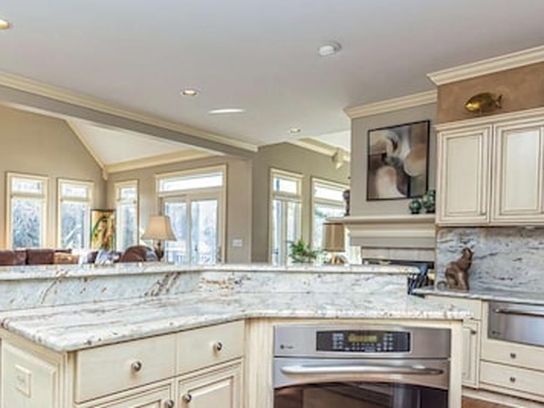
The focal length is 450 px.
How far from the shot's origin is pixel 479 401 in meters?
3.53

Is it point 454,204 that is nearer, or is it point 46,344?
point 46,344

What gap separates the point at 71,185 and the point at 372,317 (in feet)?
28.8

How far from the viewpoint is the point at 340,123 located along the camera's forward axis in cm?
613

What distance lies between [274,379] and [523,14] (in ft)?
9.54

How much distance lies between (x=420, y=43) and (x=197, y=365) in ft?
10.1

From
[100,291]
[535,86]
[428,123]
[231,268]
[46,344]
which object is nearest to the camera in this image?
[46,344]

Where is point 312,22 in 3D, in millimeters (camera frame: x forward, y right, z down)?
(3284, 248, -1225)

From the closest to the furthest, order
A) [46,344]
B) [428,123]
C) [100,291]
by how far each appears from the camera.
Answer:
1. [46,344]
2. [100,291]
3. [428,123]

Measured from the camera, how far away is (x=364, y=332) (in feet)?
6.32

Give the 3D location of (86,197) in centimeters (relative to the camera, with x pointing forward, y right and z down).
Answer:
(956, -417, -14)

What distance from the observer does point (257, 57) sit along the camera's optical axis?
3.87 m

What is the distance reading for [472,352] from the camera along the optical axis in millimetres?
3577

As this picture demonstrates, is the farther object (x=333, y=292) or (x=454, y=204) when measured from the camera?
(x=454, y=204)

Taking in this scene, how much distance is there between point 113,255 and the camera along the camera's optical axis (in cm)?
789

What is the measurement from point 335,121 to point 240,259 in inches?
115

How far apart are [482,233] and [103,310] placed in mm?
3530

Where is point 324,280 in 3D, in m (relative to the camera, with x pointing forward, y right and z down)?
(2.51, 0.28, 0.43)

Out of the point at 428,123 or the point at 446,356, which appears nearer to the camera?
the point at 446,356

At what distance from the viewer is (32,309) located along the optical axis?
1.59m

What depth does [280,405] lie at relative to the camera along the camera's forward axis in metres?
1.85

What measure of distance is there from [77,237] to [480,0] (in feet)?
28.2

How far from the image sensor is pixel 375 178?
5.14 m
